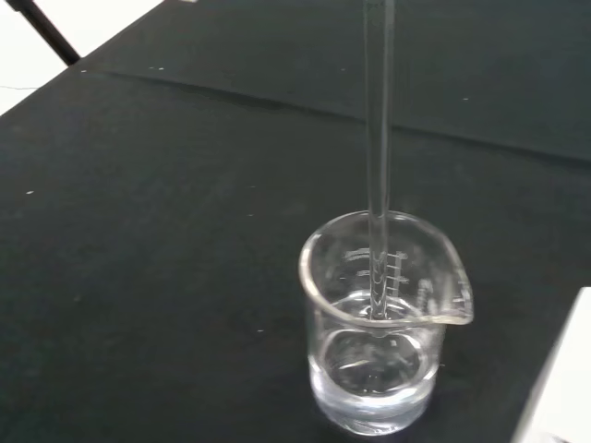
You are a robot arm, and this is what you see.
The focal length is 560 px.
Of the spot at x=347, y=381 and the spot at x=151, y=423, the spot at x=347, y=381 is higher.
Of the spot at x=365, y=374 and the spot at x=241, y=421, the spot at x=365, y=374 is higher.
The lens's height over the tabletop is 27.5 centimeters.
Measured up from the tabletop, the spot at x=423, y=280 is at 6.2 centimeters.
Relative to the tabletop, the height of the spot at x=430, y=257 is 7.8 centimeters.
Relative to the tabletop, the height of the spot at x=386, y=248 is 7.0 centimeters.
